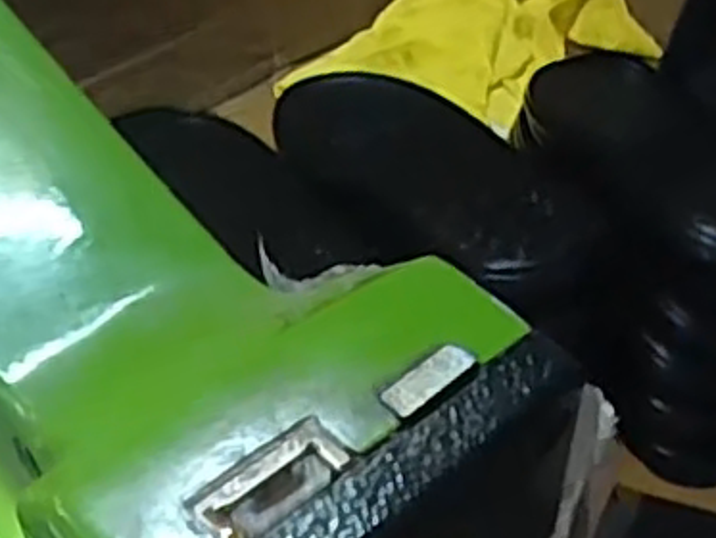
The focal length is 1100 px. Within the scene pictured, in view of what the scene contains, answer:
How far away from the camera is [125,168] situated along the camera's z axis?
0.227m

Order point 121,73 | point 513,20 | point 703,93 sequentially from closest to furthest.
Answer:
1. point 703,93
2. point 121,73
3. point 513,20

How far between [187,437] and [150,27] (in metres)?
0.689

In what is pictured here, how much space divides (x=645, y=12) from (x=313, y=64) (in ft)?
0.917

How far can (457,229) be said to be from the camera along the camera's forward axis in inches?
20.86

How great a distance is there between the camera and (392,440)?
0.153m

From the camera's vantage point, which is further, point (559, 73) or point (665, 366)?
point (559, 73)

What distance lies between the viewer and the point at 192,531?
0.464 ft

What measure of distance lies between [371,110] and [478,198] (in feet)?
0.528

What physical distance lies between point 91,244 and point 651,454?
16.71 inches

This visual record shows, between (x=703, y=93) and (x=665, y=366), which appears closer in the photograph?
(x=665, y=366)

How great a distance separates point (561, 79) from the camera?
0.693 meters

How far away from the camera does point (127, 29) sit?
0.788 metres

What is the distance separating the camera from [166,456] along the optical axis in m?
0.151

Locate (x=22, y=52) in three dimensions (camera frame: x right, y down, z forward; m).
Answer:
(-0.071, -0.046, 0.238)

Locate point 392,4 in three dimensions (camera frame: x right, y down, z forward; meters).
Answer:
(0.030, -0.224, 0.941)

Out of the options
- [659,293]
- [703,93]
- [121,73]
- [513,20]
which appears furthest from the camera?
[513,20]

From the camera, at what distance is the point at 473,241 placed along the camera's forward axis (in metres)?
0.523

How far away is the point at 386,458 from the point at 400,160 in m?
0.500

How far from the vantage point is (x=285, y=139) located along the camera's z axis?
0.691 metres

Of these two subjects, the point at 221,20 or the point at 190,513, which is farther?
the point at 221,20

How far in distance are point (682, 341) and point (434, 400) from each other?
40.7 centimetres

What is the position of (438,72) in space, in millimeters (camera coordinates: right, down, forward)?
(64, -156, 878)
